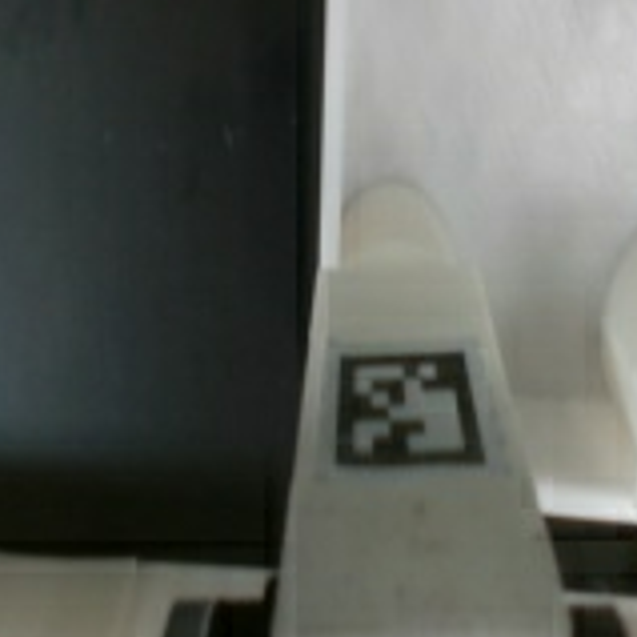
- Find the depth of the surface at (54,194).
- 16 centimeters
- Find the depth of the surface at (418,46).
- 14 centimeters
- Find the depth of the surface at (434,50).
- 14 centimeters
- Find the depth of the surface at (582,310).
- 15 centimeters
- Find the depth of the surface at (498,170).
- 15 centimeters
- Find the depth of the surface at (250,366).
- 16 centimeters
